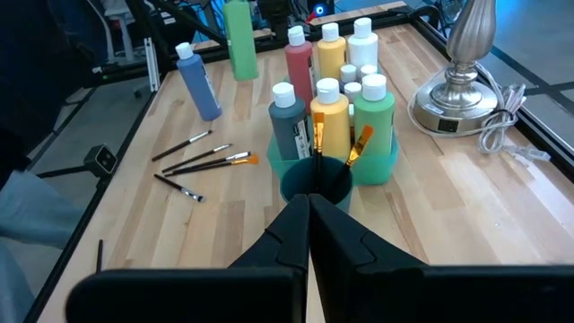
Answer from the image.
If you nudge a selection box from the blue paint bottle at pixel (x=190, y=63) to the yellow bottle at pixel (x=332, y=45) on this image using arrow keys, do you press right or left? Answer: right
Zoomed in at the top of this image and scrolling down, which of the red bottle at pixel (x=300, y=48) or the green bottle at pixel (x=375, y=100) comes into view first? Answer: the red bottle
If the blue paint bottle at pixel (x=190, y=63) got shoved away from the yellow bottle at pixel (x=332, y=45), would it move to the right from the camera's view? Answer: no
